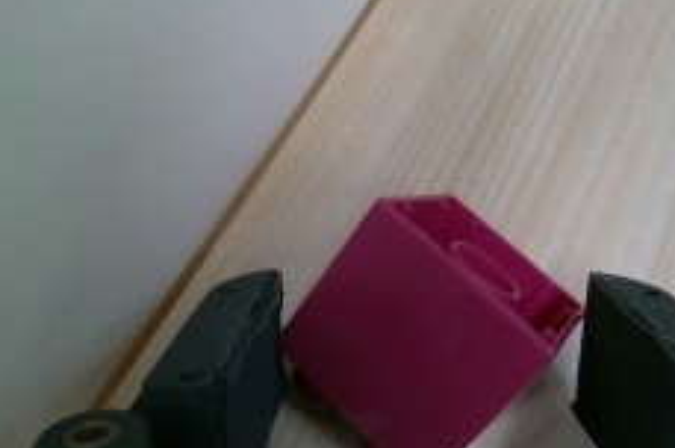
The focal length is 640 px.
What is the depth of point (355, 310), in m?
0.083
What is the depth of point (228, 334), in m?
0.075
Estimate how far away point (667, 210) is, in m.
0.126
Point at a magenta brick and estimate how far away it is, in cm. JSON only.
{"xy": [425, 343], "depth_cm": 8.0}
